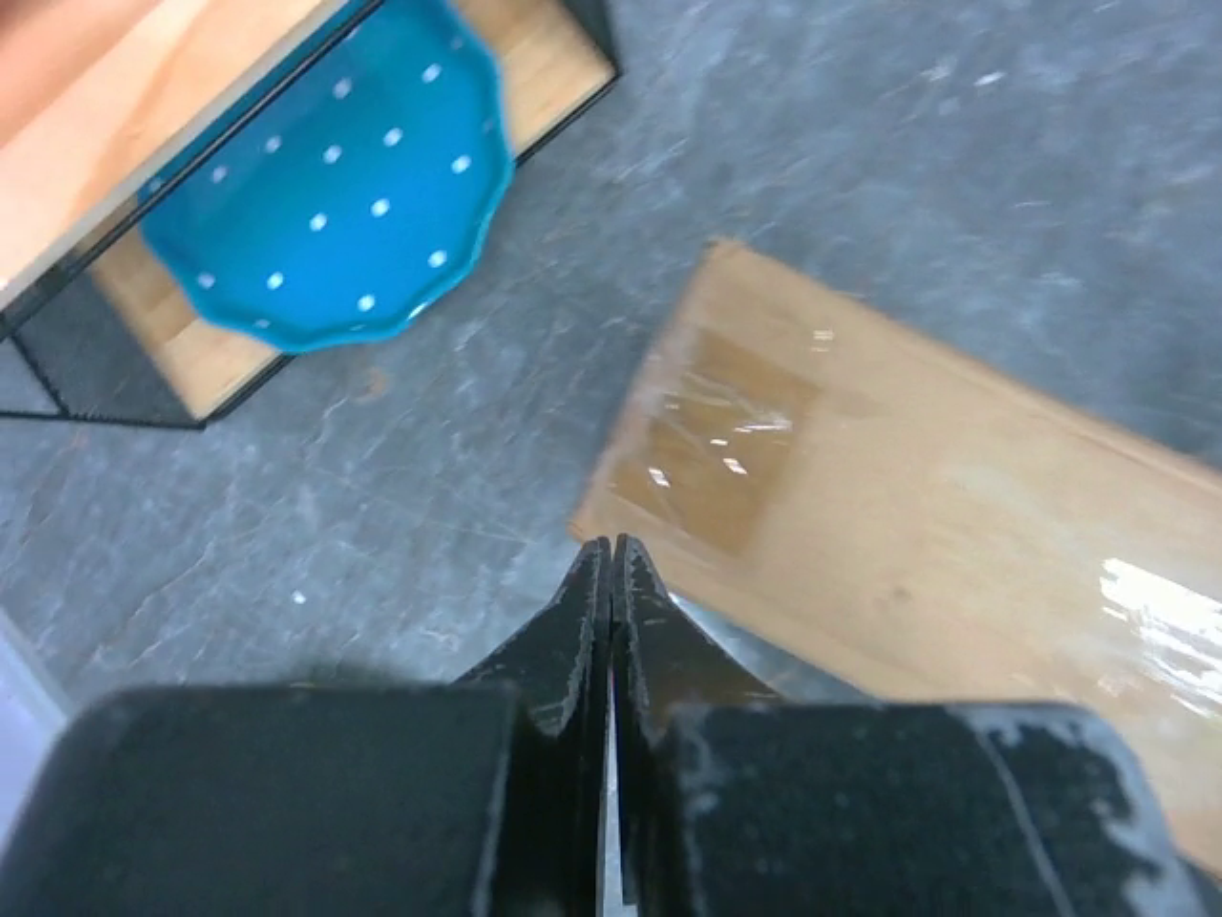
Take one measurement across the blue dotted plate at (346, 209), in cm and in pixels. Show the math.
True size ≈ 18.6 cm
Opposite edges: (217, 324), (497, 75)
Size in the image = √((497 − 217)² + (324 − 75)²) = 375 px
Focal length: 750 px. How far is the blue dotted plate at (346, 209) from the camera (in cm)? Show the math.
Depth = focal length × true size ÷ size in the image = 750 × 18.6 ÷ 375 = 37.2 cm
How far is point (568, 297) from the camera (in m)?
0.394
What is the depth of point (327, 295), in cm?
38.2
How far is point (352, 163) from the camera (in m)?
0.379
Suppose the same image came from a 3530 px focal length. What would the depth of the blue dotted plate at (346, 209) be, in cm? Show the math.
Depth = focal length × true size ÷ size in the image = 3530 × 18.6 ÷ 375 = 175.1 cm
